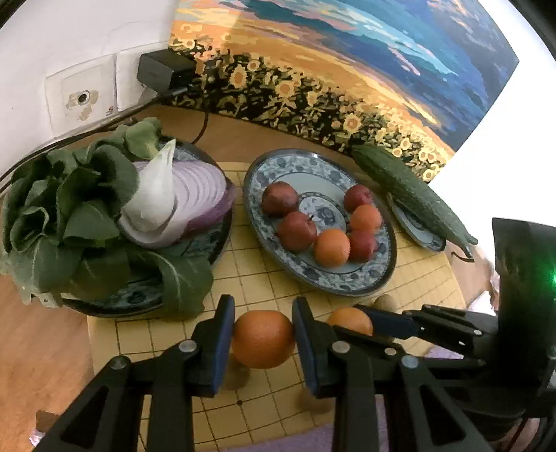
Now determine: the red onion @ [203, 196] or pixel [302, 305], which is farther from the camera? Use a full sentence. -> Seen from the camera, of the red onion @ [203, 196] and pixel [302, 305] the further one is the red onion @ [203, 196].
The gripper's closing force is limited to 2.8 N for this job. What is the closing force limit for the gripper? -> 2.8 N
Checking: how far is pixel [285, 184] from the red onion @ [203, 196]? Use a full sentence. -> Measured point to point, pixel [285, 184] and the red onion @ [203, 196] are 82 mm apart.
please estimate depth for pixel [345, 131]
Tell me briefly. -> The camera is separated from pixel [345, 131] by 325 mm.
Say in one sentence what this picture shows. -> A black gripper grasps a round orange item in front of bowls of produce on a table.
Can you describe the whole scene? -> A black gripper holds a round orange item above a pale surface marked with a grid. Behind it are a bowl with leafy greens and a cut onion, and another bowl with several reddish-brown and orange round items. A long green vegetable lies to the right, and a colorful picture with flowers and a wall outlet are at the back.
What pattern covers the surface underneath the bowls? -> A grid of lines
